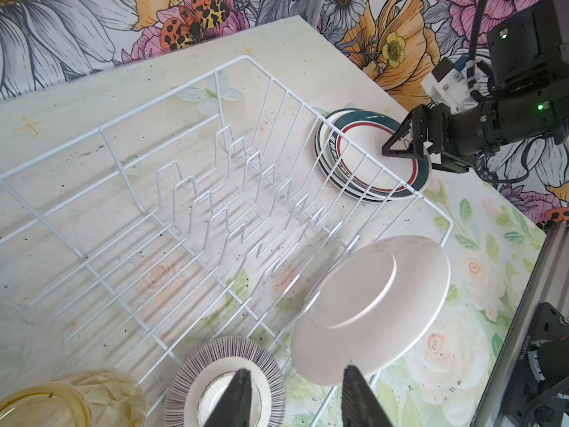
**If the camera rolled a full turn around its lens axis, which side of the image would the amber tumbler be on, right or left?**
left

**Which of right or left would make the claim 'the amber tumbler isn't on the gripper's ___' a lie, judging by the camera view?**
left

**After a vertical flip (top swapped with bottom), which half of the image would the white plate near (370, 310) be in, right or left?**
right

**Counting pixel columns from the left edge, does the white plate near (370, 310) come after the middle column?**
yes

